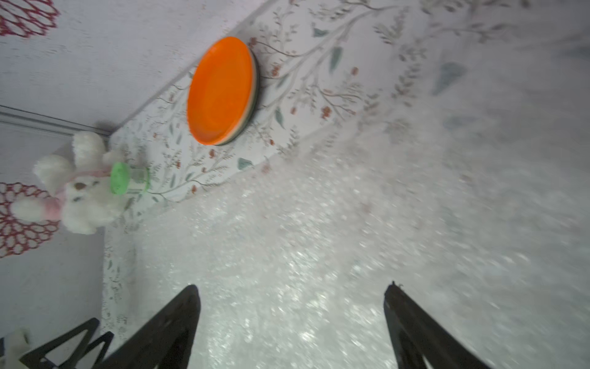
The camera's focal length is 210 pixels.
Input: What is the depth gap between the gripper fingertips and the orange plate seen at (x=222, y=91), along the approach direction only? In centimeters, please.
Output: about 29.9 cm
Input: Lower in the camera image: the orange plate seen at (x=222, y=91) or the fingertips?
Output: the fingertips
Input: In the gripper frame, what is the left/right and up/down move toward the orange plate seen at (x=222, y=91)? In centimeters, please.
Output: left by 11.7 cm, then up by 6.0 cm
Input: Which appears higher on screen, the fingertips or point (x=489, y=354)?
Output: the fingertips
